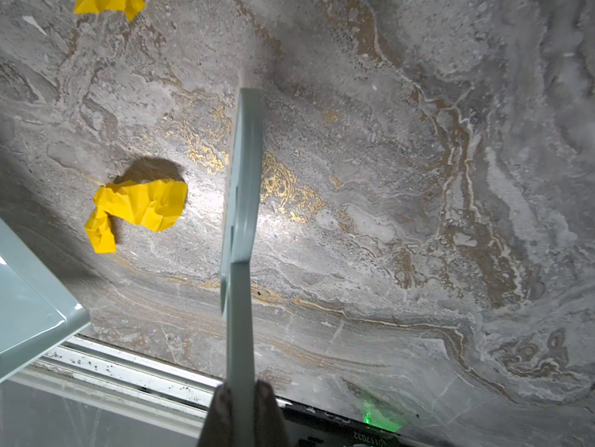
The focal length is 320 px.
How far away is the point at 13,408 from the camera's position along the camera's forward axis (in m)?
0.314

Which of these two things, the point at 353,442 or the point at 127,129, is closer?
the point at 127,129

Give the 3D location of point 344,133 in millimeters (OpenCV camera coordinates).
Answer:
(26, -52, 205)

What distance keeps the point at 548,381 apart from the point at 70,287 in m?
0.400

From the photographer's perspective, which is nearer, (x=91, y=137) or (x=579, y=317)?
(x=91, y=137)

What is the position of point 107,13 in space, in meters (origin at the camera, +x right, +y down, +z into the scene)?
(-0.111, -0.115, 0.169)

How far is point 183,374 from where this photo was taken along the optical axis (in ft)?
0.968

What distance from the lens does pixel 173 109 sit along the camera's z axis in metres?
0.193

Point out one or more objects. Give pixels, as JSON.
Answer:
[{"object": "brush", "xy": [241, 190]}]

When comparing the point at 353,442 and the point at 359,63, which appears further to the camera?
the point at 353,442

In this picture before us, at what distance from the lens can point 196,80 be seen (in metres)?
0.187

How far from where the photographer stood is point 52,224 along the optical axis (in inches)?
8.85

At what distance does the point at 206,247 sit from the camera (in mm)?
237

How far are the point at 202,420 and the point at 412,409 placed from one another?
202mm

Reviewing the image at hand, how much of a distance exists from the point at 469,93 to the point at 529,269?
0.410 ft

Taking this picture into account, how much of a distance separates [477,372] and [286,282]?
0.566ft

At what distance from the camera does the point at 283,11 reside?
175mm

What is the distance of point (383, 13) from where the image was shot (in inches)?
7.05
